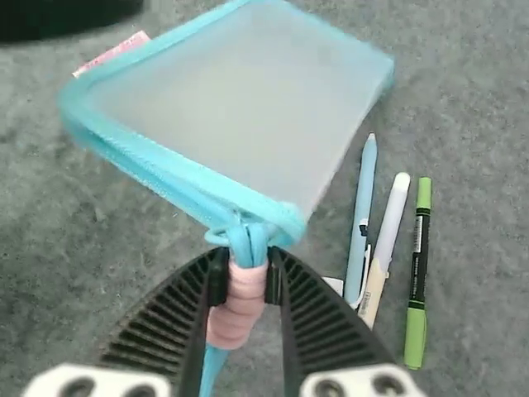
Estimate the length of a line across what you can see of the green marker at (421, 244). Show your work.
True span: about 13.9 cm
Edges: (413, 369), (426, 177)
Span in the image = sqrt((426 - 413)^2 + (369 - 177)^2) = 192 px
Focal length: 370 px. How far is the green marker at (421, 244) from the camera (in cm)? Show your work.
Distance from the camera = focal length * true span / span in the image = 370 * 13.9 / 192 = 26.8 cm
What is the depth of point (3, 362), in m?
0.237
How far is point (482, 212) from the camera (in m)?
0.294
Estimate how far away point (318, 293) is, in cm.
10.8
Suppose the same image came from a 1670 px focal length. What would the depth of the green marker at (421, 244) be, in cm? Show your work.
Distance from the camera = focal length * true span / span in the image = 1670 * 13.9 / 192 = 120.9 cm
